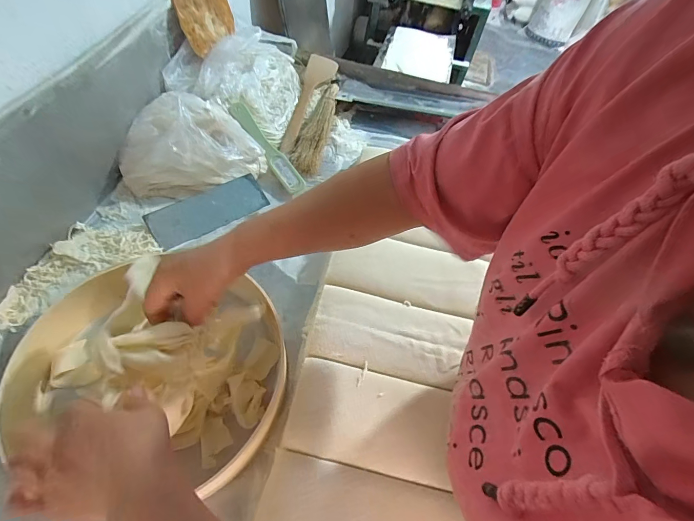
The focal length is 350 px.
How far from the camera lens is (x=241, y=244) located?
36.1 centimetres

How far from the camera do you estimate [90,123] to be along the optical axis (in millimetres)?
553

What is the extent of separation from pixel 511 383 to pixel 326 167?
1.805 ft

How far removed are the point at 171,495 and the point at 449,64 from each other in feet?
6.37

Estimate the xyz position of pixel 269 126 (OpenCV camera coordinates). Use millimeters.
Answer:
(-158, -271, 708)

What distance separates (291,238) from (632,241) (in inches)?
10.98

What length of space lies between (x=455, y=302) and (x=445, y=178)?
250 mm

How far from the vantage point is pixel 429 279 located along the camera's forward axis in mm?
527

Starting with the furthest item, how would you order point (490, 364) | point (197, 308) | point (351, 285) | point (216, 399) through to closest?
point (351, 285) > point (216, 399) > point (197, 308) > point (490, 364)

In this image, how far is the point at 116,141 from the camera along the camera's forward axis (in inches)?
24.03

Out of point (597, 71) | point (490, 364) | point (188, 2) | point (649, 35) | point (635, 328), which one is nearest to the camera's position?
point (635, 328)

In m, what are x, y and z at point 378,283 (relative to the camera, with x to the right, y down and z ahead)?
(0.045, 0.034, 0.519)

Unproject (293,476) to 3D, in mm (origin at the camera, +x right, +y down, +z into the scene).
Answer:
(-58, 231, 381)

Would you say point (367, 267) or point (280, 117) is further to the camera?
point (280, 117)

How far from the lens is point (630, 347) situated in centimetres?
15.2

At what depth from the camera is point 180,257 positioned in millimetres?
362

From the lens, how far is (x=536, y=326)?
0.22 m

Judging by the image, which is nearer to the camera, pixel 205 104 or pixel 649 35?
pixel 649 35

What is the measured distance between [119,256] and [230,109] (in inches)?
13.50

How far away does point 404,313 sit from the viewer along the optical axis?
49.6cm

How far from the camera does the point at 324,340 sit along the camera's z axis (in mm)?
458

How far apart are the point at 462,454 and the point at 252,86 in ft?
2.36

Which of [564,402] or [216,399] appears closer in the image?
[564,402]
